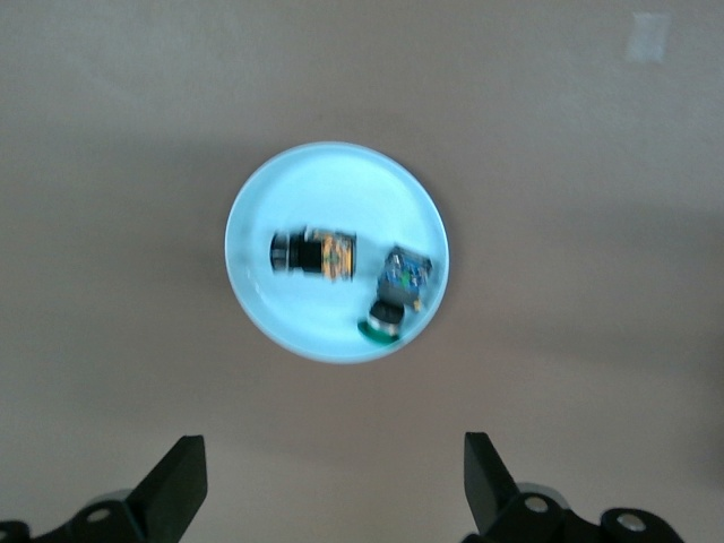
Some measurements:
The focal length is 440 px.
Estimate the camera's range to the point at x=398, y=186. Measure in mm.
The point at x=398, y=186 sits about 346 mm away.
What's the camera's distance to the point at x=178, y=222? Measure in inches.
I'd say 15.0 in.
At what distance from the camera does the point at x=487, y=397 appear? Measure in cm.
Its depth is about 40.5 cm.
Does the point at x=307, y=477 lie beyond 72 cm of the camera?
no
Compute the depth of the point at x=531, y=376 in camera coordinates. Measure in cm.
Its depth is about 39.3 cm.
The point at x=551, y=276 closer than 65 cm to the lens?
yes
